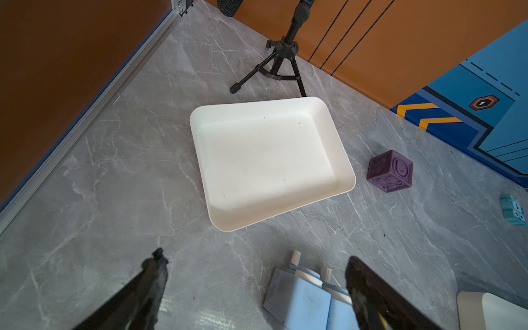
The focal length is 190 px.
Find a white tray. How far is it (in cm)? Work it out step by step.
Location: (274, 162)
Edges: (201, 174), (335, 127)
Size in the image = √((335 − 201)² + (174 − 127)²) = 142 px
Actual size ≈ 27.2 cm
Distance = focal length × actual size ÷ size in the image = 190 × 27.2 ÷ 142 = 36.4 cm
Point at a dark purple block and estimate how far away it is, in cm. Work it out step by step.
Location: (389, 174)
Edges: (388, 192), (391, 150)
Size in the image = √((391 − 388)² + (192 − 150)²) = 42 px
Actual size ≈ 8.5 cm
Distance = focal length × actual size ÷ size in the image = 190 × 8.5 ÷ 42 = 38.5 cm
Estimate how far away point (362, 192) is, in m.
0.392
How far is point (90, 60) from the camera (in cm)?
30.8
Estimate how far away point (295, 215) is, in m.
0.331
